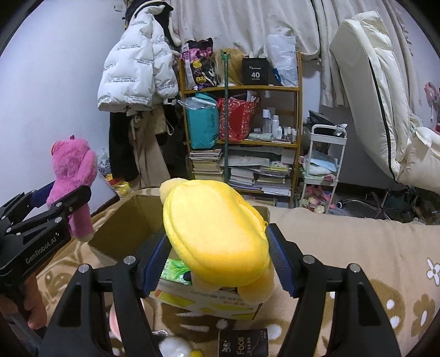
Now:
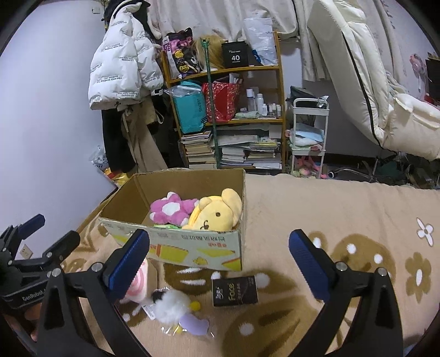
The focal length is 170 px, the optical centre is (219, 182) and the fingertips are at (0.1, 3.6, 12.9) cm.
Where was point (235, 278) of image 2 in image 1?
[246, 330]
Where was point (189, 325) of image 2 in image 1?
out of view
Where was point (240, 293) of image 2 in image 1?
[249, 347]
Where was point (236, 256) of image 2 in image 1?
[251, 312]
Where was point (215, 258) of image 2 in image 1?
[225, 310]
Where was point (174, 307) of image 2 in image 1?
[172, 355]
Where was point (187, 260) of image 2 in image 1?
[191, 306]
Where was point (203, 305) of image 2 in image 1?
[205, 354]
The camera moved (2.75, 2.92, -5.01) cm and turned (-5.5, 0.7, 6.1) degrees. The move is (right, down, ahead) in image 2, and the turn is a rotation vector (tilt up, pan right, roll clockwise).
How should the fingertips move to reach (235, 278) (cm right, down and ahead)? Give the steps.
Same point in image 1: (246, 330)
Lens distortion: too large to triangulate
Estimated depth ≈ 22.2 cm
Right of the camera ≈ 2.5 cm
Down from the camera ≈ 14.2 cm
From the fingertips = (right, down, depth) - fingertips = (2.5, 14.2, 22.2) - (0.1, 3.6, 12.9) = (2.4, 10.6, 9.3) cm
Between the fingers? no
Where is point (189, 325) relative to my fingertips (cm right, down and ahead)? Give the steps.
Same point in image 1: out of view, so can't triangulate
Estimated depth ≈ 16.8 cm
Right of the camera ≈ -4.1 cm
Down from the camera ≈ 19.5 cm
From the fingertips = (right, down, depth) - fingertips = (-4.1, 19.5, 16.8) - (0.1, 3.6, 12.9) = (-4.2, 15.9, 3.9) cm
Between the fingers? no
